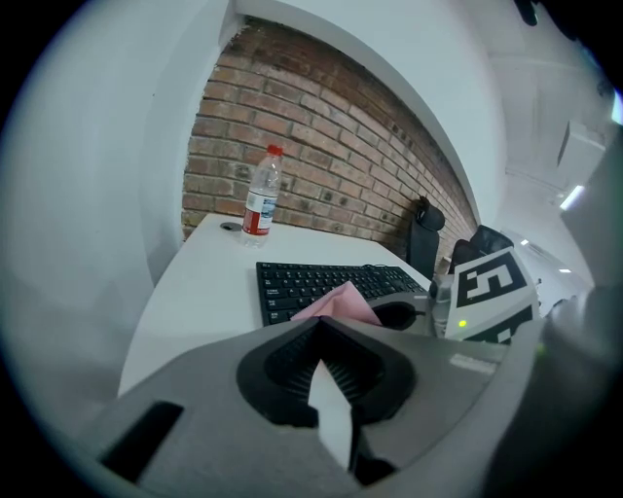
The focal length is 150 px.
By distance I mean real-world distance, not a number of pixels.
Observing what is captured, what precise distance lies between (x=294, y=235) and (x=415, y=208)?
0.812 meters

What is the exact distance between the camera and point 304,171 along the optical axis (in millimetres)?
486

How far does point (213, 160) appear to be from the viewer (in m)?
0.358

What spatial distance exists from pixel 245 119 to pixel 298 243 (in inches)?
16.65

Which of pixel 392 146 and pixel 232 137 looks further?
pixel 392 146

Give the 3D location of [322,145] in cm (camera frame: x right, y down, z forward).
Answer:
(2.5, -36.3, 46.2)

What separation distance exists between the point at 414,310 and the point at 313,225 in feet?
1.675

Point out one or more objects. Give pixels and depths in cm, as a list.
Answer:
- cloth (341, 302): 15.5 cm

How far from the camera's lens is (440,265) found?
5.188 ft

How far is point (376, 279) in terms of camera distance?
324mm

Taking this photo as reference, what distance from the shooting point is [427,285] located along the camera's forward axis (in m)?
0.473

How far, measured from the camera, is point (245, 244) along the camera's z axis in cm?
32.3

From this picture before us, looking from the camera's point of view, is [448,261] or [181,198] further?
[448,261]

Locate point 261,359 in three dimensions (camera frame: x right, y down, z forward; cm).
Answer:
(-2.3, 4.7, 5.1)

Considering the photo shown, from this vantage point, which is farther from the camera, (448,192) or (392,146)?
(448,192)

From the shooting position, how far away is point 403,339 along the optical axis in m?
0.061

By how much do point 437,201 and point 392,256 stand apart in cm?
72.3

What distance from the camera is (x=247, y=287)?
21.9 cm
